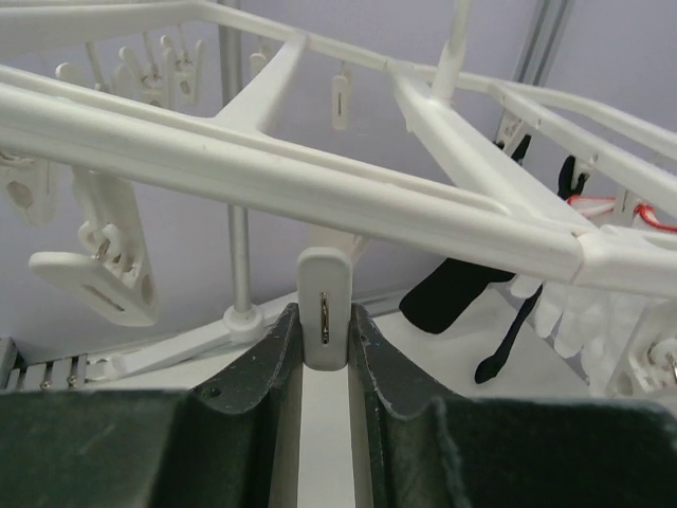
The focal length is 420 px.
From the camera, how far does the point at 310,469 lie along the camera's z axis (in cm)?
45.0

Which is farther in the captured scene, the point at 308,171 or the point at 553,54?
the point at 553,54

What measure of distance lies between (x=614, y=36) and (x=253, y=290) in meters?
0.56

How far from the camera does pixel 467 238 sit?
3.89 inches

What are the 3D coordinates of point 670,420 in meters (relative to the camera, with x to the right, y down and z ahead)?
(0.027, 0.013, 0.034)

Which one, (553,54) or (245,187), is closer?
(245,187)

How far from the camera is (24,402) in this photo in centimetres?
3.3

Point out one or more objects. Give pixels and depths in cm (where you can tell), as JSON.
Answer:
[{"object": "hanger", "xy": [318, 195]}, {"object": "clip", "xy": [324, 301], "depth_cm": 11.0}]

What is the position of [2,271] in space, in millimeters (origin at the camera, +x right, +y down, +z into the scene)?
(-405, 17, 493)

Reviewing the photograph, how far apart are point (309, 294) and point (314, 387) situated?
452 millimetres

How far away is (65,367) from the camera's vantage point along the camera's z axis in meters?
0.54

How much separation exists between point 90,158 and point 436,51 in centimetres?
51.6

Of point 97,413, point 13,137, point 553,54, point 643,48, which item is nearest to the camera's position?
point 97,413

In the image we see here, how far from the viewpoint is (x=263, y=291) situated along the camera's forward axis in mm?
644

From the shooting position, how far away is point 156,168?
87mm

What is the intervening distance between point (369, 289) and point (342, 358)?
598 millimetres

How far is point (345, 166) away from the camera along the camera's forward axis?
3.85 inches

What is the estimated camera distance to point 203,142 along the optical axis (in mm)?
87
